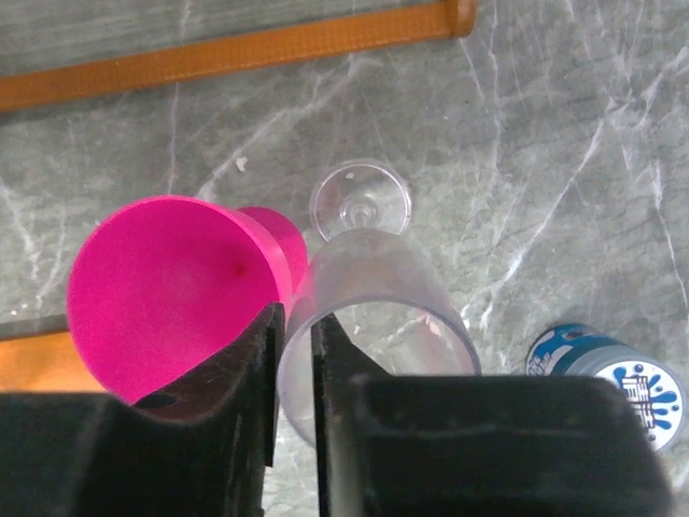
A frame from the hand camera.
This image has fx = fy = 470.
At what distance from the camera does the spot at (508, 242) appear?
Somewhere near 33.0 cm.
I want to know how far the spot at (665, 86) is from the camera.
The camera is 31.8 cm from the spot at (665, 86).
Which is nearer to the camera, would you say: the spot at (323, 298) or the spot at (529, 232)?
The spot at (323, 298), it seems.
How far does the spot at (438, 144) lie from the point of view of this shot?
It's 32.2 cm away.
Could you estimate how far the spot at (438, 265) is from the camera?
33.2 cm.
